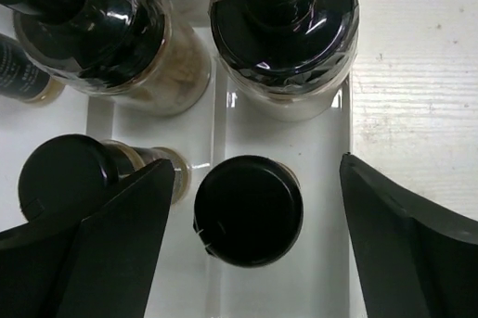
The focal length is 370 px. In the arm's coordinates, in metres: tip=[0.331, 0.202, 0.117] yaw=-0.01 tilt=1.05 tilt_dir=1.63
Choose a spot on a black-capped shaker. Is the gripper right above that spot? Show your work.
Black-capped shaker: at (247, 210)
Spot straight below the gripper: (255, 165)
Offset right in the image ≈ -0.001 m
Offset up in the image ≈ -0.017 m
Image right, in the arm's axes = (cos(yaw), sin(yaw)) = (cos(-0.01), sin(-0.01)) = (1.000, -0.010)
Image up, in the arm's axes = (-sin(yaw), cos(yaw)) = (0.010, 1.000)
Move = offset right × image right + offset up × image up = -0.001 × (1.000, -0.010) + (-0.017) × (0.010, 1.000) = (-0.001, -0.017) m
New position = tip + move = (0.331, 0.202) + (-0.001, -0.017) = (0.330, 0.185) m
Distance to move = √((-0.001)² + (-0.017)²) = 0.017 m
Lined up (within 0.02 m)? 0.017 < 0.02, so yes
